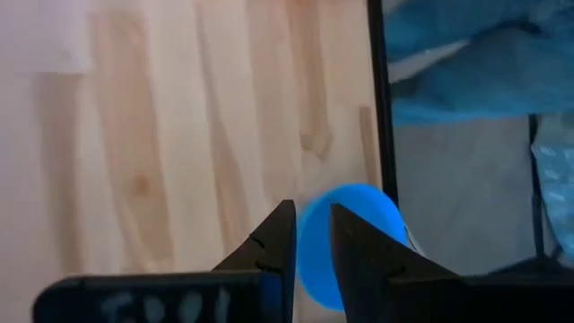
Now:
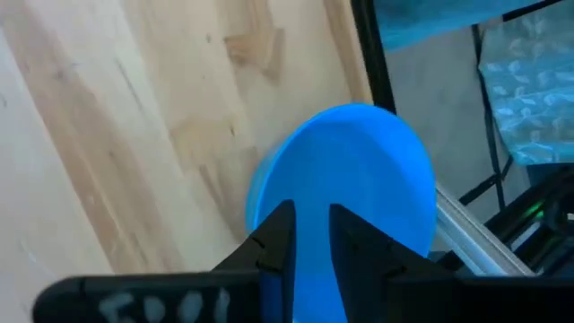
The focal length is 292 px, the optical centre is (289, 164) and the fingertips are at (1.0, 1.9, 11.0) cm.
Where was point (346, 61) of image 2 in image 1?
[368, 155]
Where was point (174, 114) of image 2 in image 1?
[267, 171]
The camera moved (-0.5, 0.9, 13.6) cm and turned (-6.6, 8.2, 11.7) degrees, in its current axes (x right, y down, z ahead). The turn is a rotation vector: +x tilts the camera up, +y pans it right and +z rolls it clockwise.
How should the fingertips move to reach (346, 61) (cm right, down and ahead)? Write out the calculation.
Same point in image 1: (368, 155)
Lens distortion: small
With the camera's turn undone = (368, 155) rotated by (6.6, -8.2, -11.7) degrees = (319, 110)
Shift in y = 110 - 61 = 49 px
Pixels from centre = 110 - 164 = -54 px
Depth = (focal length * move down - pixels from centre * move ahead) / shift = (292 * 0.9 - (-54) * 13.6) / 49 = (262.8 - (-734.4)) / 49 = 997.2 / 49 = 20.4 cm
Right of the camera = (x - centre x) * depth / focal length = (346 - 289) * 20.4 / 292 = 4.0 cm
Down from the camera = (y - centre y) * depth / focal length = (61 - 164) * 20.4 / 292 = -7.2 cm
Offset = (right, down, depth) - fingertips = (4.0, -7.2, 20.4) - (1.0, 1.9, 11.0) = (3.0, -9.1, 9.4) cm
Would the fingertips close on that exact spot? no
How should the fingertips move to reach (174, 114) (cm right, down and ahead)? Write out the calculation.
Same point in image 1: (267, 171)
Lens distortion: small
With the camera's turn undone = (267, 171) rotated by (6.6, -8.2, -11.7) degrees = (223, 146)
Shift in x = 223 - 174 = 49 px
Pixels from centre = 223 - 289 = -66 px
Depth = (focal length * move right - pixels from centre * move ahead) / shift = (292 * (-0.5) - (-66) * 13.6) / 49 = (-146 - (-897.6)) / 49 = 751.6 / 49 = 15.3 cm
Right of the camera = (x - centre x) * depth / focal length = (174 - 289) * 15.3 / 292 = -6.0 cm
Down from the camera = (y - centre y) * depth / focal length = (114 - 164) * 15.3 / 292 = -2.6 cm
Offset = (right, down, depth) - fingertips = (-6.0, -2.6, 15.3) - (1.0, 1.9, 11.0) = (-7.0, -4.5, 4.3) cm
Would the fingertips close on that exact spot? no
